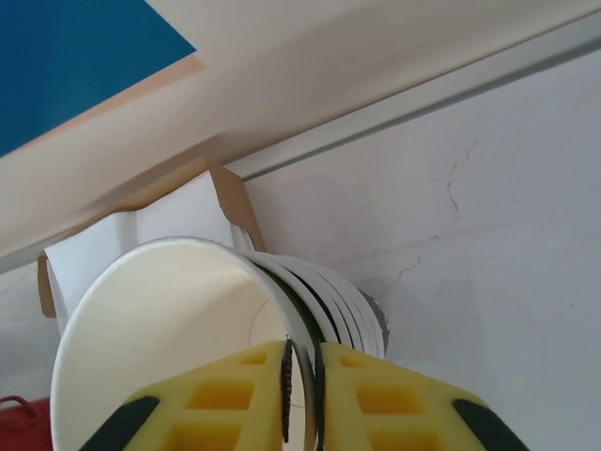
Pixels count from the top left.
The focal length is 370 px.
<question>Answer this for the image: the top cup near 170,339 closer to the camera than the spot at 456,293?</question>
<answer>Yes.</answer>
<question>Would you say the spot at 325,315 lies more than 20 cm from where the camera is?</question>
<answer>No.</answer>
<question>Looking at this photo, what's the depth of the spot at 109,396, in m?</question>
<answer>The spot at 109,396 sits about 0.126 m away.</answer>
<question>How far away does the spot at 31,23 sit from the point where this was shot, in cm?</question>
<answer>It's 18.8 cm away.</answer>
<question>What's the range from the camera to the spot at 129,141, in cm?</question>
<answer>30.6 cm, roughly.</answer>
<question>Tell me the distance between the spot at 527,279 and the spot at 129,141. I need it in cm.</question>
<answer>It's about 32.2 cm.</answer>
